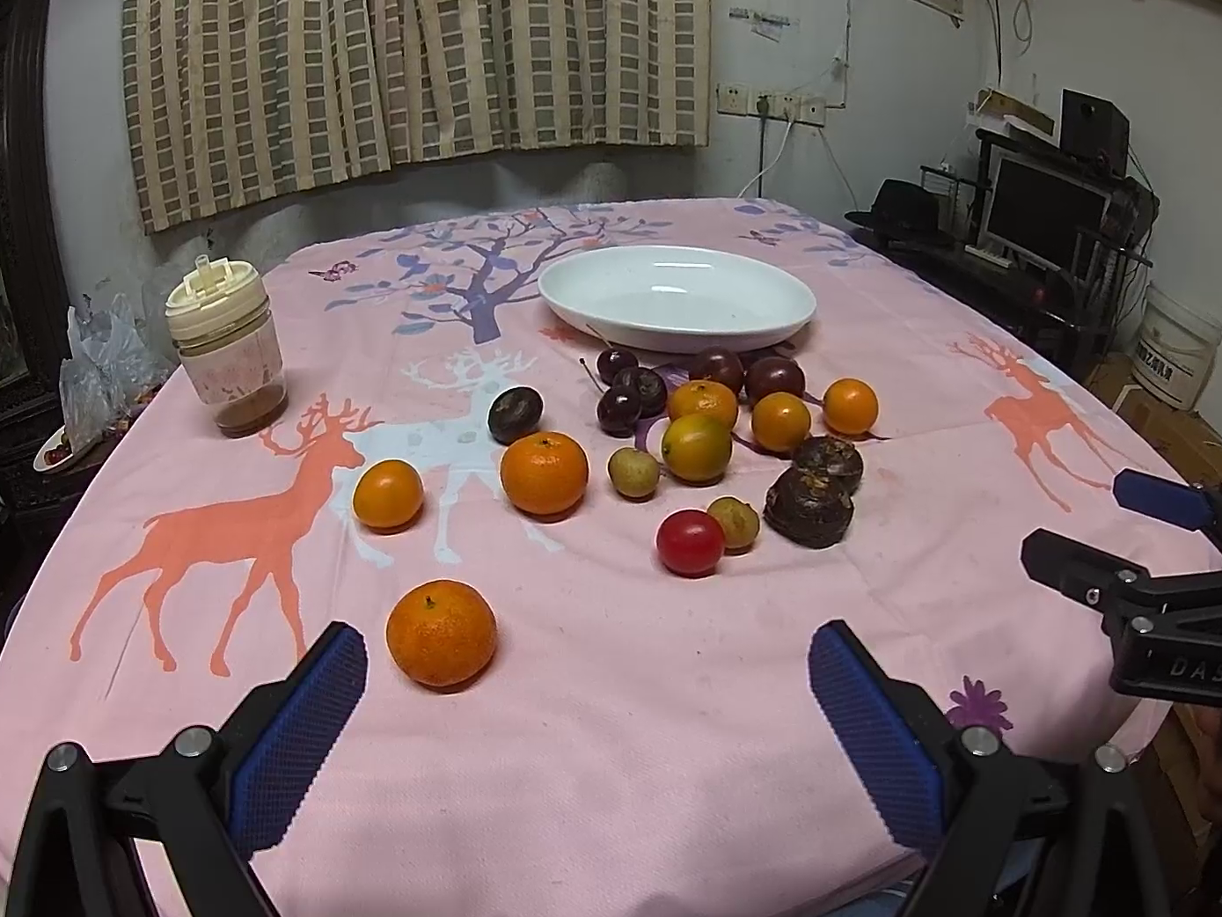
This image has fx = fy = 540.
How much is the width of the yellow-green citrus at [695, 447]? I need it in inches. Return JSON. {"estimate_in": 1.6}
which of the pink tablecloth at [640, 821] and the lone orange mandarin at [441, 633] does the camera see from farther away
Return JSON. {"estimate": "lone orange mandarin"}
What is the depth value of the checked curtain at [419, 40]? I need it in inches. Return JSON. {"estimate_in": 33.8}
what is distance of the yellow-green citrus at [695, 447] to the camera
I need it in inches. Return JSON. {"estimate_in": 11.1}
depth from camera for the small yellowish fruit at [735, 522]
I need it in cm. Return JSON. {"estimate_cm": 24.9}
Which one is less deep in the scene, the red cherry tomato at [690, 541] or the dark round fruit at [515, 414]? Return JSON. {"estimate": "red cherry tomato"}
